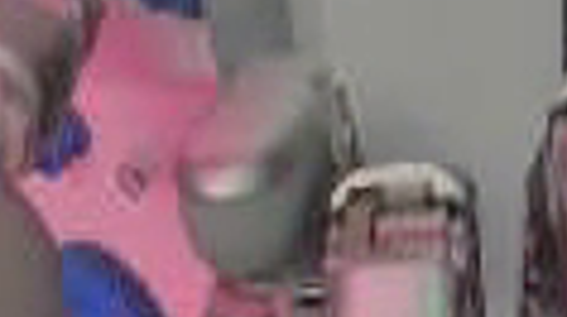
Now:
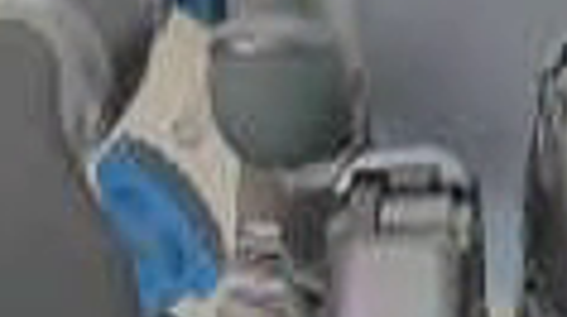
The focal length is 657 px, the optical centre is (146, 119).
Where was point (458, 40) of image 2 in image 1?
out of view
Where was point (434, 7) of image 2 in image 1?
out of view
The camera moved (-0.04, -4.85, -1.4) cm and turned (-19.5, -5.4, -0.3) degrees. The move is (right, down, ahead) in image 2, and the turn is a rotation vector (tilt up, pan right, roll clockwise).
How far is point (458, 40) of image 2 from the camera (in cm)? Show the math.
Same point in image 1: out of view, so can't triangulate
Estimated depth ~ 11.5 cm
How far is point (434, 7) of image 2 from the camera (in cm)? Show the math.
Same point in image 1: out of view, so can't triangulate
Estimated depth ~ 11.5 cm
